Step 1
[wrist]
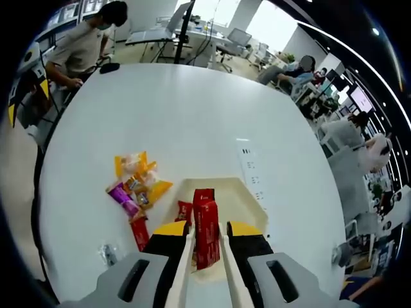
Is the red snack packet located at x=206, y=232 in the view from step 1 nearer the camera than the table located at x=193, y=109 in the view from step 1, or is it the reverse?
red snack packet
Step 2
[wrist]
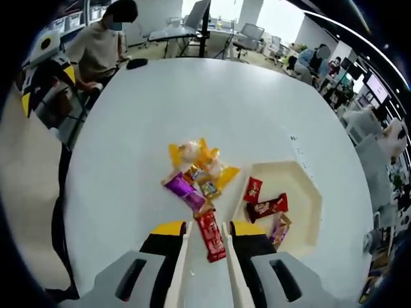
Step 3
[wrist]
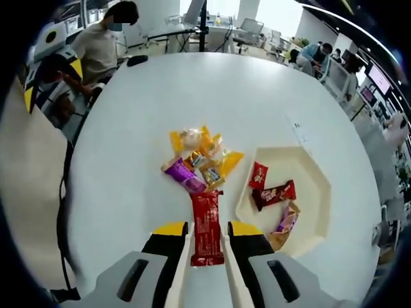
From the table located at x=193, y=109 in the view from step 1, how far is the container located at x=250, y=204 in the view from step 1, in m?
0.303
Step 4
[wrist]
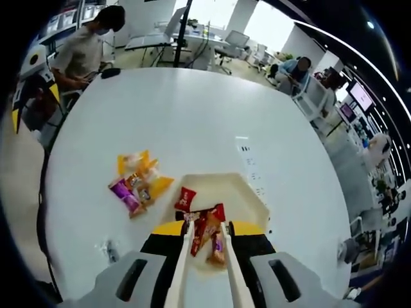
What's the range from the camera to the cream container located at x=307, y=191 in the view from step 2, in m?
0.236
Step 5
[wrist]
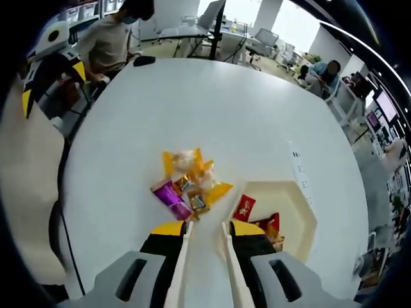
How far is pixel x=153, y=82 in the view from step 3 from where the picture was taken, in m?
0.350
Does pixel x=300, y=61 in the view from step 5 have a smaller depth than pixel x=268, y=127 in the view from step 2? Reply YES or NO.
NO
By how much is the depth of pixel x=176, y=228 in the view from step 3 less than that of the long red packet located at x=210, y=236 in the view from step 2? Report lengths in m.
0.094
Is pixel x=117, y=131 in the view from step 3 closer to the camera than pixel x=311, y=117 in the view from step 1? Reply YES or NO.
YES
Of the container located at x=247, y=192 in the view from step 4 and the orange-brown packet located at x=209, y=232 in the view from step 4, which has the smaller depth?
orange-brown packet
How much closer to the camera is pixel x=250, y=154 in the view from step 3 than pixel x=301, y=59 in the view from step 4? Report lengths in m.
0.989
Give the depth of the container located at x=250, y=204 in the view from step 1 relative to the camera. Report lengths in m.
0.268
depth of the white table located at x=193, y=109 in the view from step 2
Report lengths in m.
0.323
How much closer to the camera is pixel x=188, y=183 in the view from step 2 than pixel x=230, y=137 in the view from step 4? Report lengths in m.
0.160
